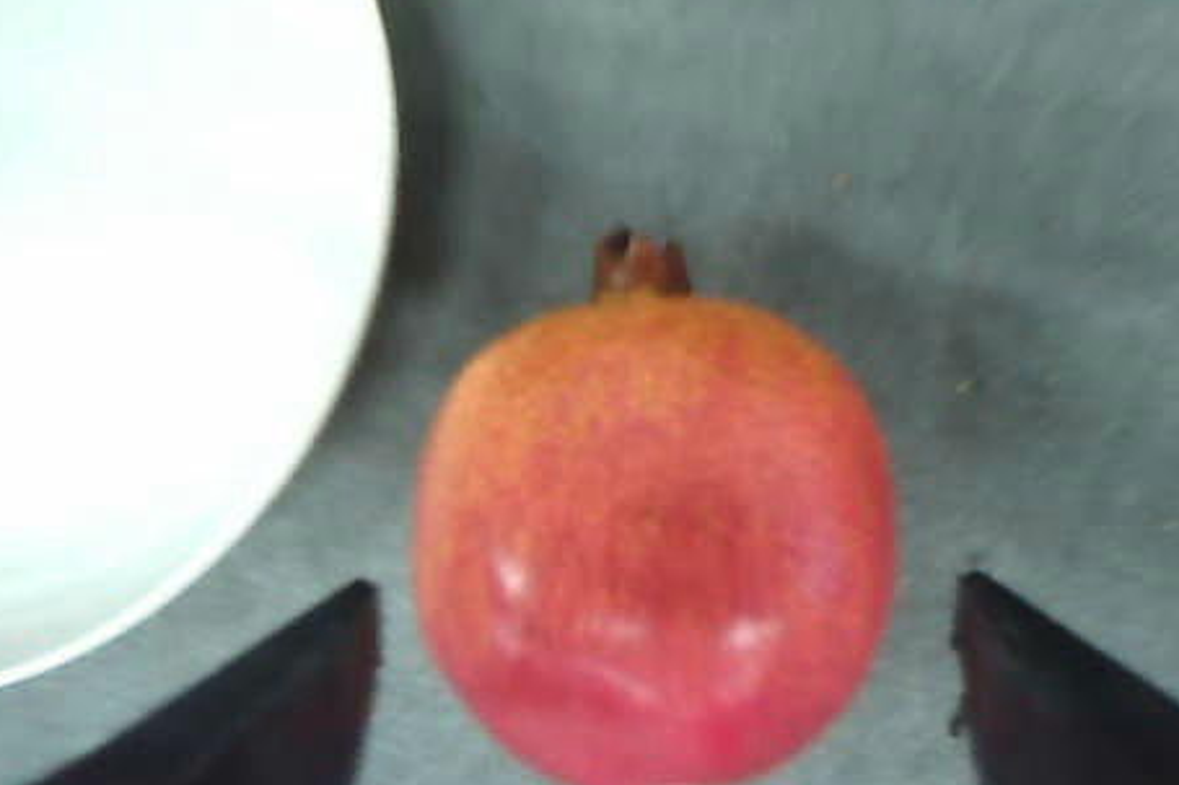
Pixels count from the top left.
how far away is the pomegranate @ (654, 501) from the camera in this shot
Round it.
It's 6 in away.

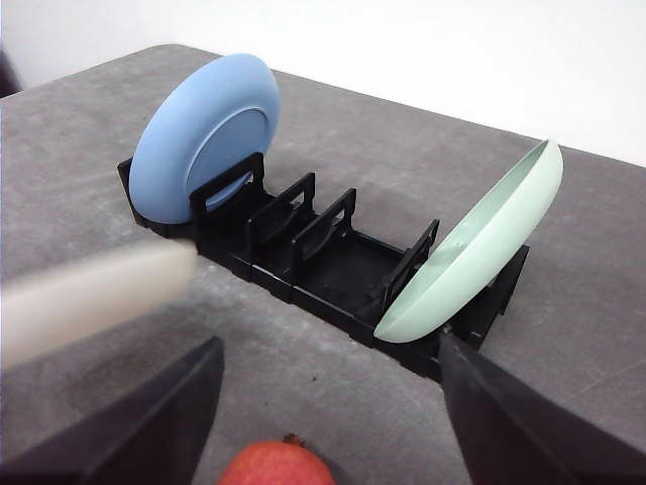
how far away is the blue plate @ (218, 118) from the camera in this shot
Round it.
It's 16 in away.

